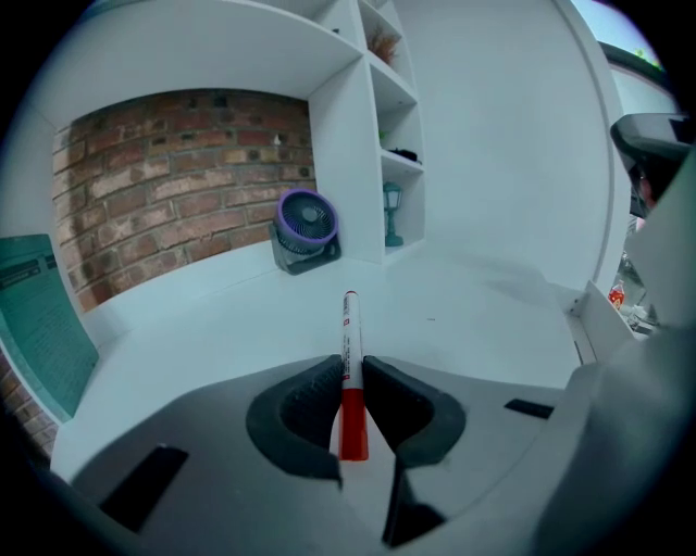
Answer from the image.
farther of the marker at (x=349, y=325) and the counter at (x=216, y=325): the counter
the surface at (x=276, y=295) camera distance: 290 mm
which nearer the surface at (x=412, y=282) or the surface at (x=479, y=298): the surface at (x=479, y=298)
